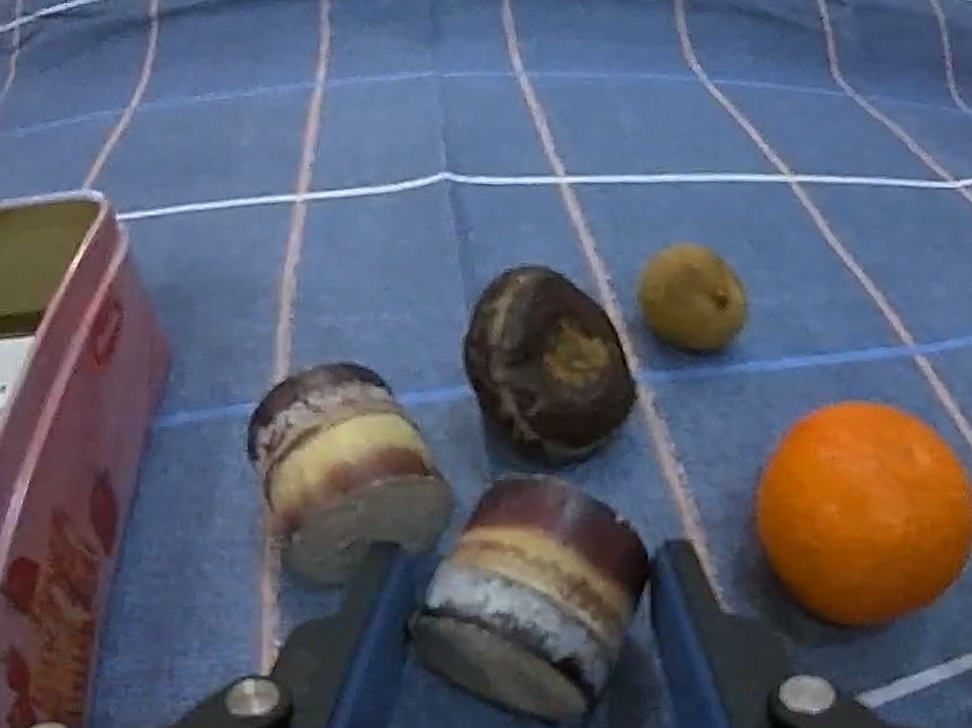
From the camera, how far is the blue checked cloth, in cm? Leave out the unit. 26.0
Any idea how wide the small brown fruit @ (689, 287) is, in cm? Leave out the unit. 2.9
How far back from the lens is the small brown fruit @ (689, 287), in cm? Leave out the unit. 17.4
